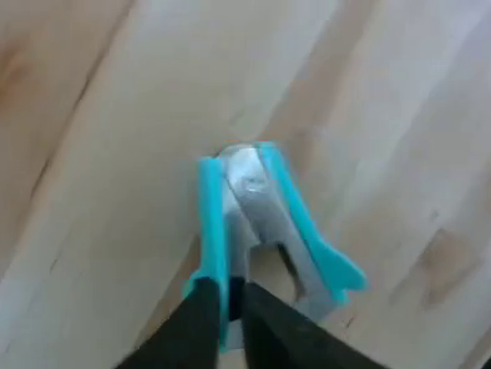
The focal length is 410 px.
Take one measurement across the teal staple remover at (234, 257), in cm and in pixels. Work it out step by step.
Physical size ≈ 4.6 cm
Endpoints: (185, 292), (306, 208)
Size in pixels = √((306 − 185)² + (292 − 208)²) = 147 px
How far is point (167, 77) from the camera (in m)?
0.10
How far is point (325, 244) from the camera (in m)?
0.11
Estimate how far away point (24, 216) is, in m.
0.10
